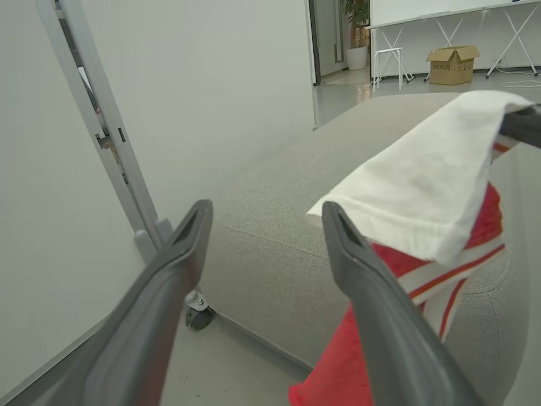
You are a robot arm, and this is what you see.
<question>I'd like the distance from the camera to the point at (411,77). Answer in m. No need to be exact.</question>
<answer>3.5 metres</answer>
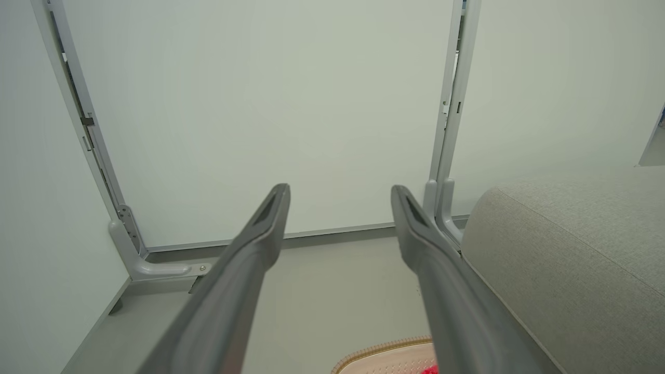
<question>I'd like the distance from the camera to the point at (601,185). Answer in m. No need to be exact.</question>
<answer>0.5 metres</answer>
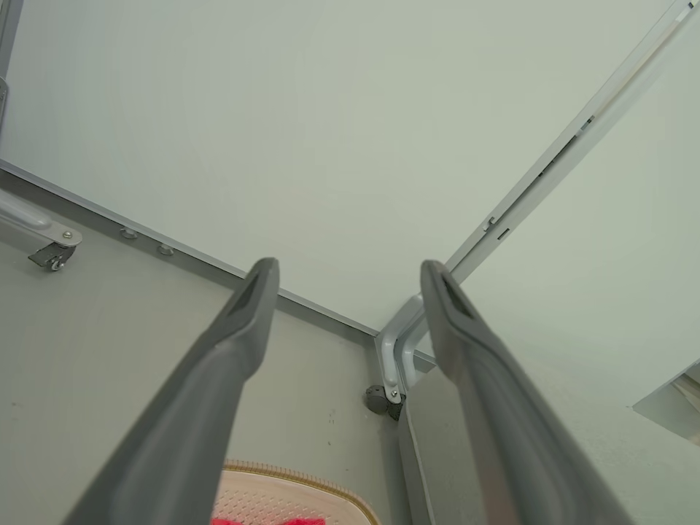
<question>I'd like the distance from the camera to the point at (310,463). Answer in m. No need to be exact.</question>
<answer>0.7 metres</answer>
